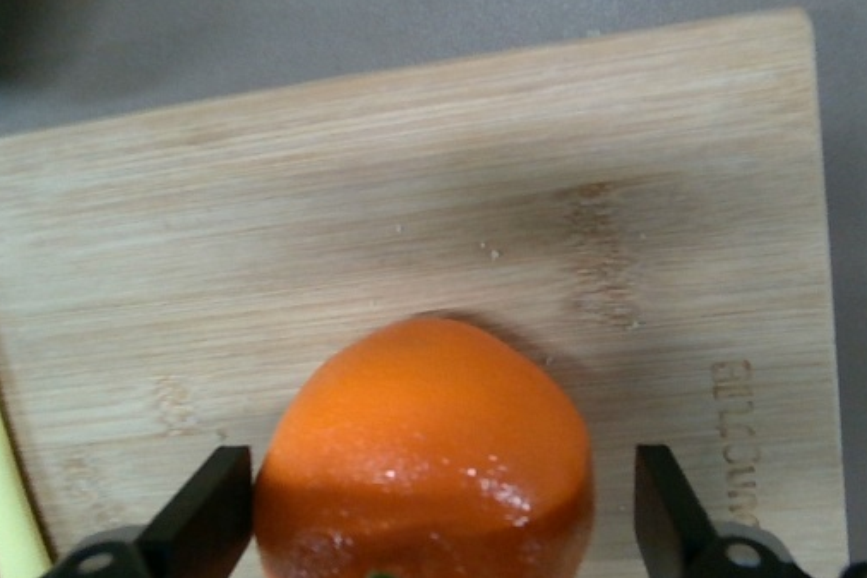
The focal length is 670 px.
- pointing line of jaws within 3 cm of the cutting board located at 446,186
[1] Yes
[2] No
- 2
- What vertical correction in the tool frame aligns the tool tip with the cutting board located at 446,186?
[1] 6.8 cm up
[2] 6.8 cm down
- 1
